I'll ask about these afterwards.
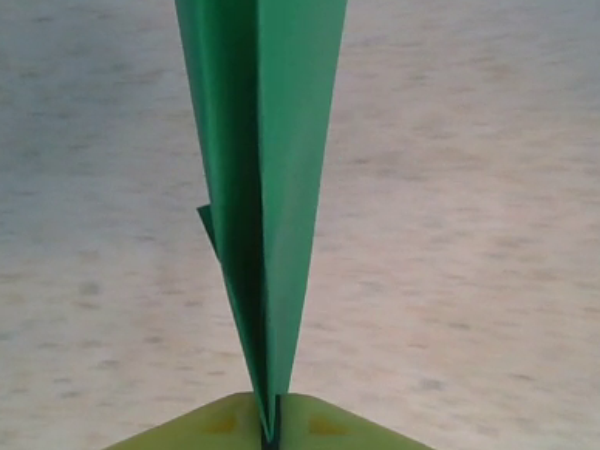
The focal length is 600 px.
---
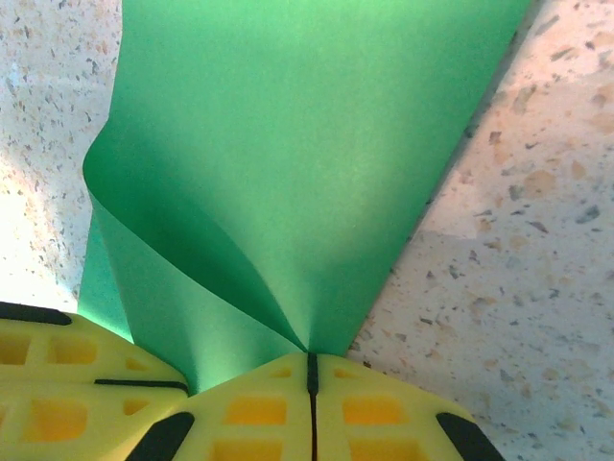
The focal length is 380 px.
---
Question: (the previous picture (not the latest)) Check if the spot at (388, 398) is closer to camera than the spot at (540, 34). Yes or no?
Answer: yes

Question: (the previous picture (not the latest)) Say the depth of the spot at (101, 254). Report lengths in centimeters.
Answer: 21.9 cm

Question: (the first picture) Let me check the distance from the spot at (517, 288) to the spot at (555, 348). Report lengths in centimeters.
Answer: 2.9 cm

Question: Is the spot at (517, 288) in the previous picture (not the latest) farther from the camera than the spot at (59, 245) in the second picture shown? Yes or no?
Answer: yes

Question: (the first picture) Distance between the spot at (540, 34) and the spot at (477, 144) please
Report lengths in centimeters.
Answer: 6.5 cm

